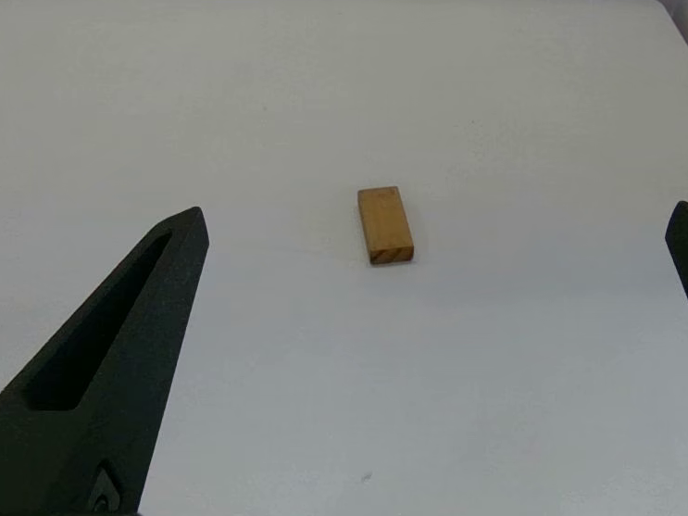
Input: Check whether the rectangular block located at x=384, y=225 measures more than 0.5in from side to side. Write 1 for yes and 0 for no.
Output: 1
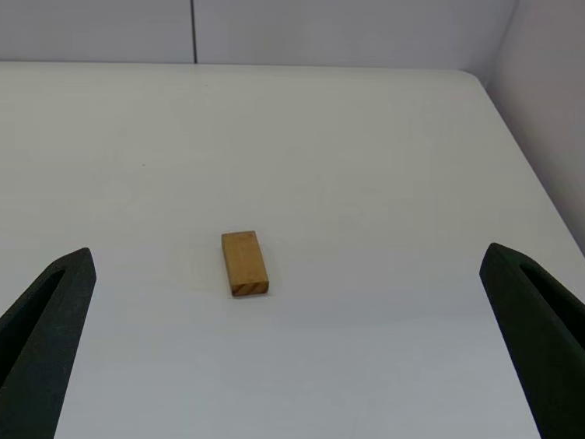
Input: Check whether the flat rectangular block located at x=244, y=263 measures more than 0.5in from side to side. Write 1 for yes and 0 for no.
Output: 1
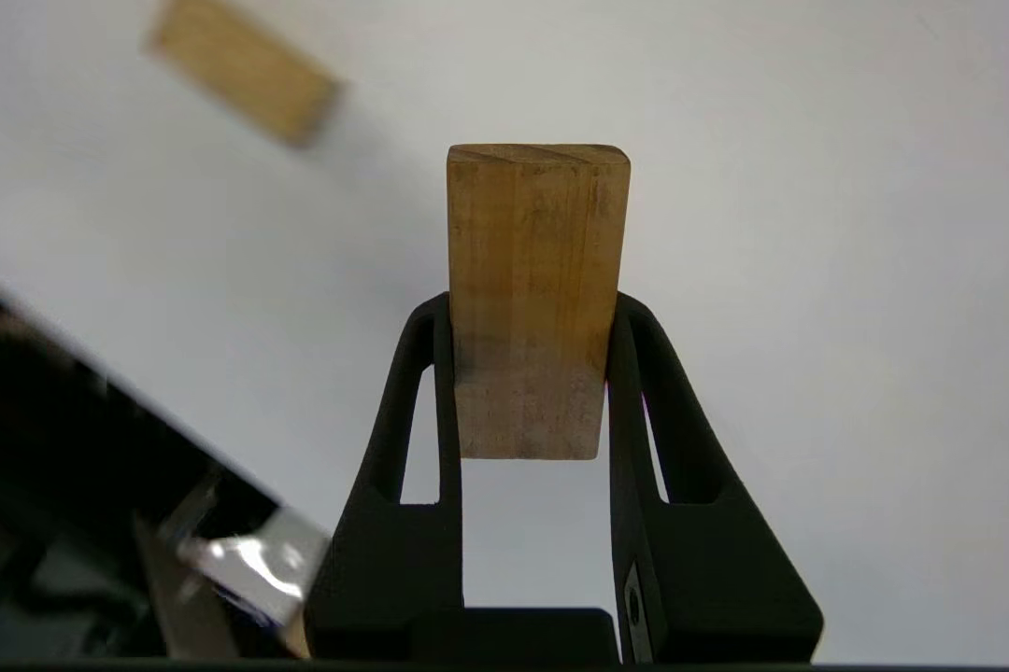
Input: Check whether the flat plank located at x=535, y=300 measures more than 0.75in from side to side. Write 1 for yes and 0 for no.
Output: 1
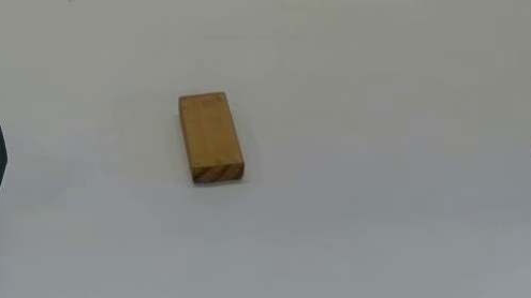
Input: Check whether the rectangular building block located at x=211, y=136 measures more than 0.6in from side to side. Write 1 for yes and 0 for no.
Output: 1
